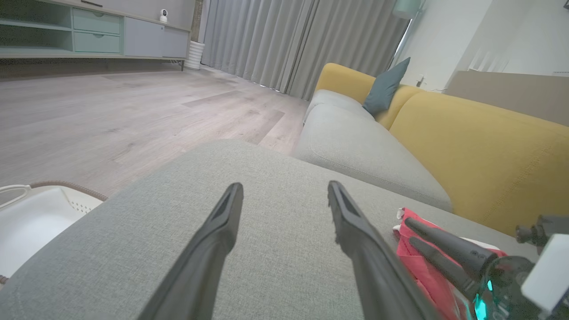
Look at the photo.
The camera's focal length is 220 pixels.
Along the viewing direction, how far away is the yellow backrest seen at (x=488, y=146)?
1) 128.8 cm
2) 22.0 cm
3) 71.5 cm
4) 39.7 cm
3
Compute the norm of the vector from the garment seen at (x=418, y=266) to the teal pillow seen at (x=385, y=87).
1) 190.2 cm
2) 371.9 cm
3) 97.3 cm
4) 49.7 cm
1
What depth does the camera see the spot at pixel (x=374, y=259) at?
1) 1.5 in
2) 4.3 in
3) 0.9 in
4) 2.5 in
4
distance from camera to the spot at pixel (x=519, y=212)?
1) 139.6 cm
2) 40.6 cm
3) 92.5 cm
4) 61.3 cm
4
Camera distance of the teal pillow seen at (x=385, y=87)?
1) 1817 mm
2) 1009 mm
1
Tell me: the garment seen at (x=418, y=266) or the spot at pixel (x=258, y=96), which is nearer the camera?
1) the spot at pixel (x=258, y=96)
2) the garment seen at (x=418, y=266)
2
